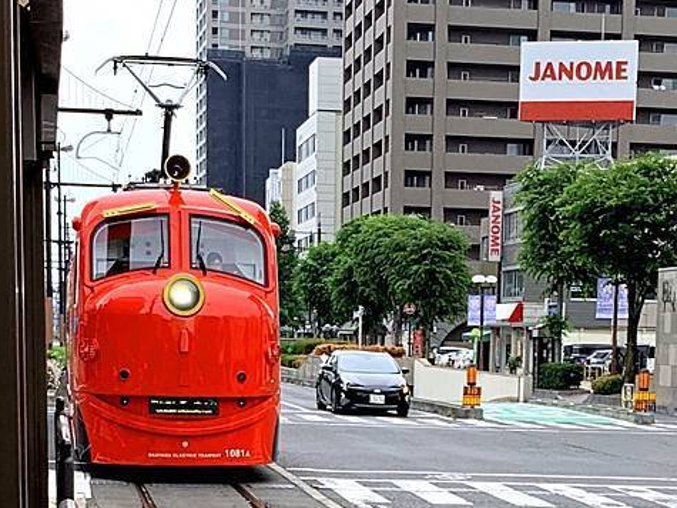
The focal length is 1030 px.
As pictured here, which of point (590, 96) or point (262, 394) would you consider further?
point (590, 96)

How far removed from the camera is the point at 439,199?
2838 inches

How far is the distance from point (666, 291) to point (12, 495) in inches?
1207

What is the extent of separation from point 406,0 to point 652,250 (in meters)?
45.5

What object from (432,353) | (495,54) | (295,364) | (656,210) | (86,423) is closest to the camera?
(86,423)

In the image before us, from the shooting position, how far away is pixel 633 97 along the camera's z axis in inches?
2258

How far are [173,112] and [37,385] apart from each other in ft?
46.1

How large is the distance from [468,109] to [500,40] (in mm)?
5723

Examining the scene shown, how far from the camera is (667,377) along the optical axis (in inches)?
1187

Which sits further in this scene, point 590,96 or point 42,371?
point 590,96

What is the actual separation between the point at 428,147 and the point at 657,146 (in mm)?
16132

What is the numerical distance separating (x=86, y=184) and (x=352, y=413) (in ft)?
27.2

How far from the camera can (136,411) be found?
32.5 ft

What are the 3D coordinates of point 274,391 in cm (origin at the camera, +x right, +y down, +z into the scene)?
(-65, 140, 1046)

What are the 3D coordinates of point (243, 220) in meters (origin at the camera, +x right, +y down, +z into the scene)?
(-1.01, -0.35, 10.84)

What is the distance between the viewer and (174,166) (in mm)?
10772

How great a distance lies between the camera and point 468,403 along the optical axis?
2470 cm

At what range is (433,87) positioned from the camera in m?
73.5

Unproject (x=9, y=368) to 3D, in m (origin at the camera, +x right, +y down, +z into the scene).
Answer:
(-0.40, 0.14, 1.25)

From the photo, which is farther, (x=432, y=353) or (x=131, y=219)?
(x=432, y=353)

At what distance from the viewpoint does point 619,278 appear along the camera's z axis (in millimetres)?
34037

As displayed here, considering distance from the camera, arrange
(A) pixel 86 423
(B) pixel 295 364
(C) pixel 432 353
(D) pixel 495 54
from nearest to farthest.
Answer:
(A) pixel 86 423, (B) pixel 295 364, (C) pixel 432 353, (D) pixel 495 54

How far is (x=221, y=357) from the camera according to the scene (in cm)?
1006
